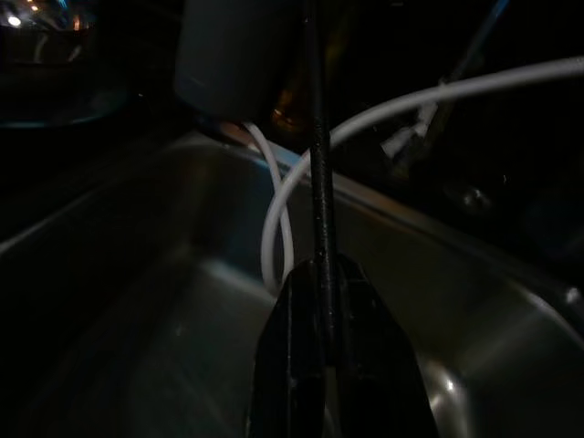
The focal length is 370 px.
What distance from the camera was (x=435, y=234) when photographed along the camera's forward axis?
446 mm

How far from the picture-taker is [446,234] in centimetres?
45.3

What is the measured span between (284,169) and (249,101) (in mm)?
90

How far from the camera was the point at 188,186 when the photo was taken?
438 mm

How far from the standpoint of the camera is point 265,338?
0.075m

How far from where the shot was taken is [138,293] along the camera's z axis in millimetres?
436

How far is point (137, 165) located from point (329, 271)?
0.975 feet

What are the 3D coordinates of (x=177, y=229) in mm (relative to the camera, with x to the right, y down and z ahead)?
(-151, 26, 467)

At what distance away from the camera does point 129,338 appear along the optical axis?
40.4 centimetres

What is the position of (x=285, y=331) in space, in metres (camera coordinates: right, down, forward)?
(-0.002, 0.025, 0.074)

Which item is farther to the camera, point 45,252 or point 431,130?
point 431,130

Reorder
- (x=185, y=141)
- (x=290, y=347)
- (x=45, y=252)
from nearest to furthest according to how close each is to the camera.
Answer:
(x=290, y=347)
(x=45, y=252)
(x=185, y=141)

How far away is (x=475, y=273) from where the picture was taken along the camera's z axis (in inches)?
17.78

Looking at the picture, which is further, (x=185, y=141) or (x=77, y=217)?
(x=185, y=141)

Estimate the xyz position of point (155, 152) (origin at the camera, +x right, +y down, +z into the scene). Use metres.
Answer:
(-0.139, -0.056, 0.363)

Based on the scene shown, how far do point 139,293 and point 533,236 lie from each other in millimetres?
513

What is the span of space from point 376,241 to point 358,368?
1.270 feet

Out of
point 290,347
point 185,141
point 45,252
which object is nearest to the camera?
point 290,347

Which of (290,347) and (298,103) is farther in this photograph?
(298,103)

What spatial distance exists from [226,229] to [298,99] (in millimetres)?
190

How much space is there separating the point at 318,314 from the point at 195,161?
1.215 feet

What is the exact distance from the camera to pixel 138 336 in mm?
412

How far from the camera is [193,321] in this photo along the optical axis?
0.462 metres
